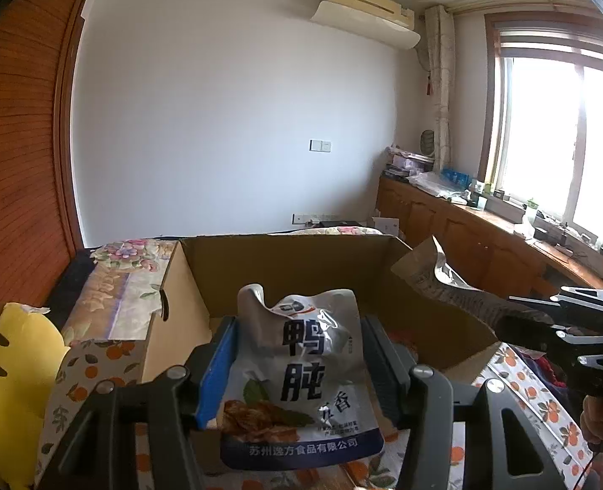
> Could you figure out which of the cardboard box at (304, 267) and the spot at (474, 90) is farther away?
the spot at (474, 90)
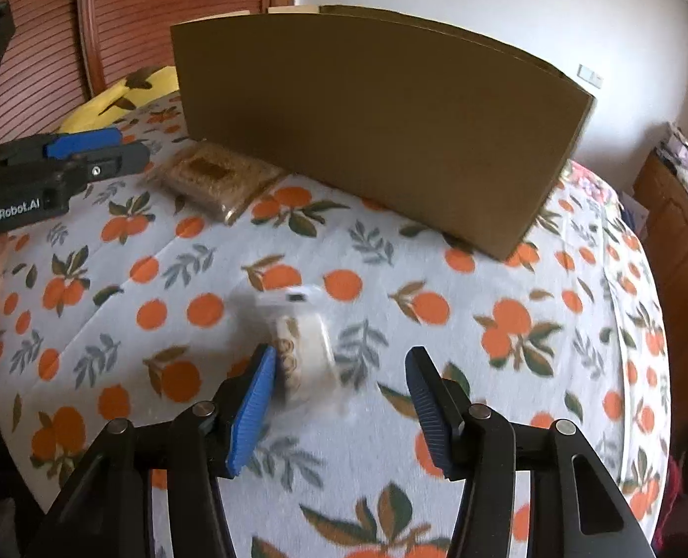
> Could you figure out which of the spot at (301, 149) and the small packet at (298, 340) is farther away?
the spot at (301, 149)
